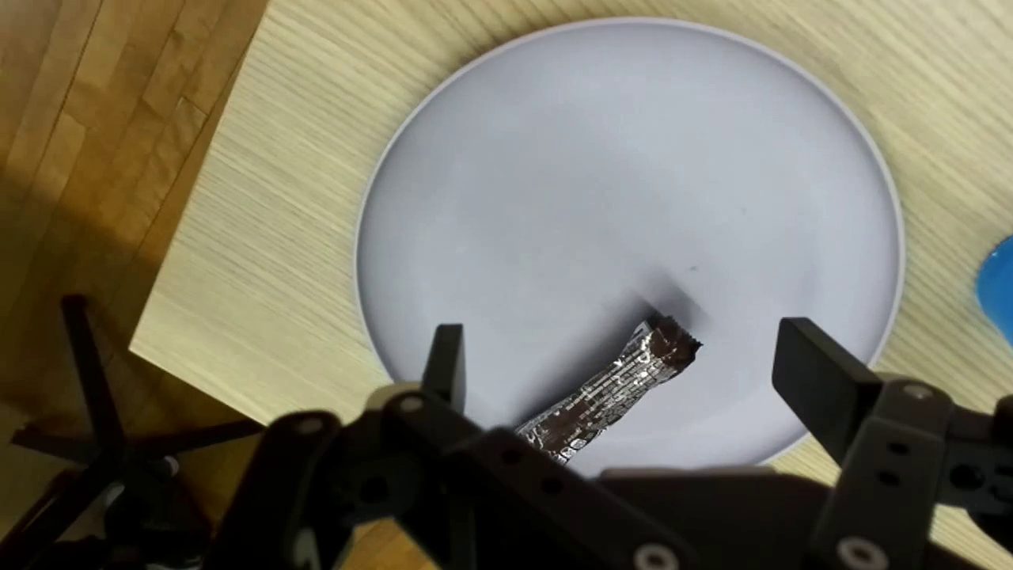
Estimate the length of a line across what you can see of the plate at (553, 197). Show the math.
Actual size ≈ 26.3 cm
Opposite edges: (397, 133), (877, 355)
Size in the image = sqrt((877 - 397)^2 + (355 - 133)^2) = 529 px
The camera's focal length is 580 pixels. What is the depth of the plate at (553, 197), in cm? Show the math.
Depth = focal length * actual size / size in the image = 580 * 26.3 / 529 = 28.8 cm
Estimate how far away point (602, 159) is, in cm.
27.0
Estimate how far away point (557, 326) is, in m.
0.314
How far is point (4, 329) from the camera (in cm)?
139.2
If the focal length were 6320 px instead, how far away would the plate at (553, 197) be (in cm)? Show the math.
Depth = focal length * actual size / size in the image = 6320 * 26.3 / 529 = 314.2 cm
